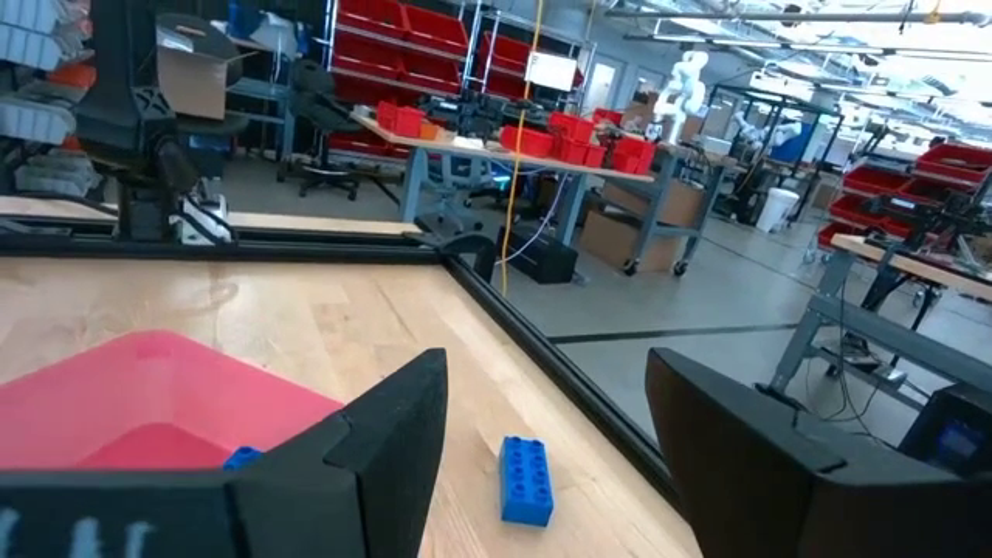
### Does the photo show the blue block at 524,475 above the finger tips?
no

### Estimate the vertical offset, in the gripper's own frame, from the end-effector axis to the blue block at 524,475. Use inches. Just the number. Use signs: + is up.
-7.6

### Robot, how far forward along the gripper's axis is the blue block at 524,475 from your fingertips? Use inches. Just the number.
7.3

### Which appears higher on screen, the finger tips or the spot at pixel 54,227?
the spot at pixel 54,227

